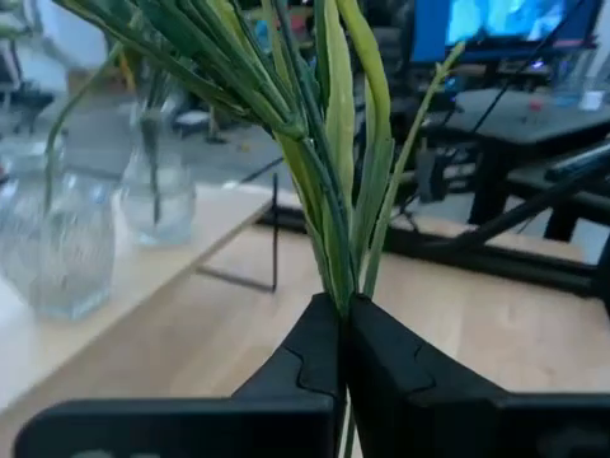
The point at 73,201 or the point at 126,229: which one is nearer the camera?

The point at 73,201 is nearer.

Tell me the distance from the camera to the point at 304,125.

About 0.101 m.

Which is more close to camera, the point at 83,224 or the point at 550,90?

The point at 83,224 is closer.

